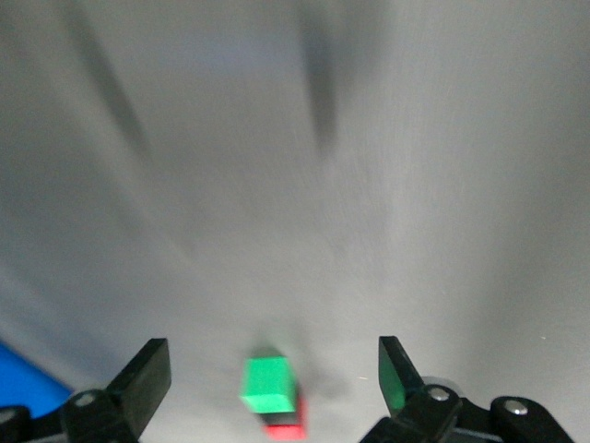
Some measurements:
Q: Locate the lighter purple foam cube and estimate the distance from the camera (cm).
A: No lighter purple foam cube in view
Q: Give the pixel coordinates of a green cube.
A: (268, 384)
Q: Give the pixel coordinates of the tape.
A: No tape in this image
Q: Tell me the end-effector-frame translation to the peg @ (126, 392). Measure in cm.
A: Can't see any peg
